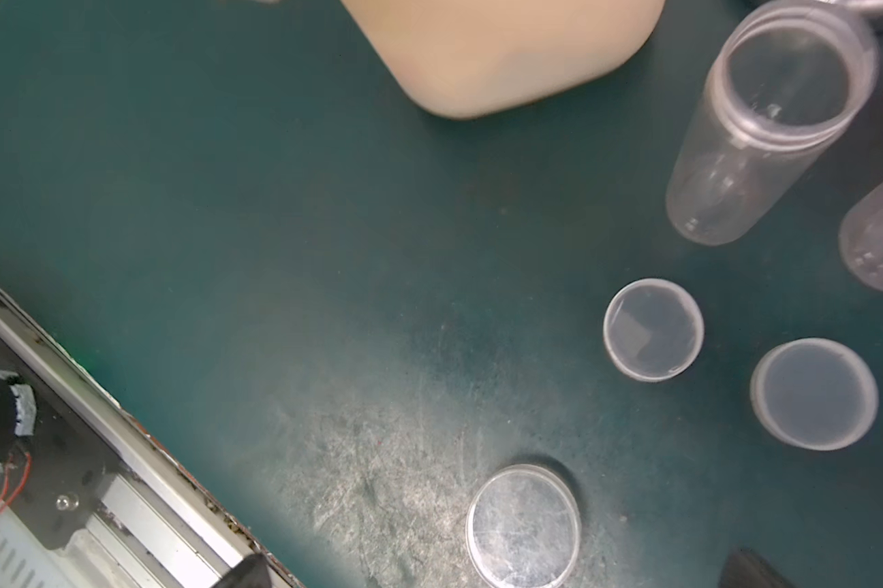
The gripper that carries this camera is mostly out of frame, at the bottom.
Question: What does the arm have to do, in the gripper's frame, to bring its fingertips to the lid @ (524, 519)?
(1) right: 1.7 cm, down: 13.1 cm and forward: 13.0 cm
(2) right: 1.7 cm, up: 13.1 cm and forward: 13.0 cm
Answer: 1

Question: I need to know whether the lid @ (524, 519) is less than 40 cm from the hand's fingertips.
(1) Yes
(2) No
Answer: 1

